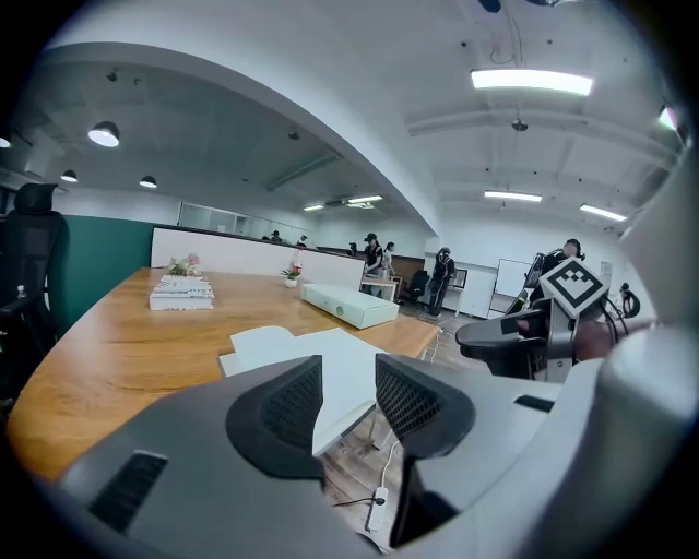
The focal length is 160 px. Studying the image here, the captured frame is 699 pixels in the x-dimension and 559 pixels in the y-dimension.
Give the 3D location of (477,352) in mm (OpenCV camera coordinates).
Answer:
(155, 92, 157)

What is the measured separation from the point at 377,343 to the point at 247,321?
0.326 meters

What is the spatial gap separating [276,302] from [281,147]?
164.22 inches

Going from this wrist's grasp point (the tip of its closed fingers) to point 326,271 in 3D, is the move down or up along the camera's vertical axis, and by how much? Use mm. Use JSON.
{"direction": "up", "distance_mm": 91}

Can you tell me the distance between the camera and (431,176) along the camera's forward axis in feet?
11.450

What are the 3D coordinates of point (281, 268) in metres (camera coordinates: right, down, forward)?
(-0.462, -0.053, 1.097)

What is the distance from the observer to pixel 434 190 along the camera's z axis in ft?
12.279

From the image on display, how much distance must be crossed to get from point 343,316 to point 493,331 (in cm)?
39.5

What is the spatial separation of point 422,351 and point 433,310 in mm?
4001

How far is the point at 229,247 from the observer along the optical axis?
2.713 feet

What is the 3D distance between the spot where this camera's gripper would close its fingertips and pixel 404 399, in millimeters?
44

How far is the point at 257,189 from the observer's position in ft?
15.430

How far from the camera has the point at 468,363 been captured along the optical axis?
163.8 cm

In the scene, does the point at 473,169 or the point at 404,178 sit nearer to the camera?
the point at 404,178

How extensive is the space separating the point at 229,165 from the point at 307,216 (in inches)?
127.02

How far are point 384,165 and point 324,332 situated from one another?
2348mm

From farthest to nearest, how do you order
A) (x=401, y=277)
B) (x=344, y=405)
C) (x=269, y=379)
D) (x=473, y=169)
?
(x=401, y=277) > (x=473, y=169) > (x=344, y=405) > (x=269, y=379)

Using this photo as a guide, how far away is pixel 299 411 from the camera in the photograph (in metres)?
0.076

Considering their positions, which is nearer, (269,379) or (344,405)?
(269,379)

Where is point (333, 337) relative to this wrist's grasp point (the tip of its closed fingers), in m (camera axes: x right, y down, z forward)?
(-0.041, 0.092, 0.259)

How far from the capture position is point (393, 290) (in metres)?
2.479

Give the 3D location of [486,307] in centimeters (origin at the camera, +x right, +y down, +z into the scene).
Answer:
(362.9, 83.3, 354.0)

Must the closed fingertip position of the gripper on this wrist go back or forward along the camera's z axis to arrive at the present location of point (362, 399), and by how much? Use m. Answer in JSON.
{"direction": "forward", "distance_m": 0.080}

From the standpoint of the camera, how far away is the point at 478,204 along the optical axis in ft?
12.212

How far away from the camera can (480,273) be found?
3.714 meters

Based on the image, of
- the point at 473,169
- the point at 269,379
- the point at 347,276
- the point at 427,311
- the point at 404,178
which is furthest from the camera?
the point at 427,311

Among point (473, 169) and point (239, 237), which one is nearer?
point (239, 237)
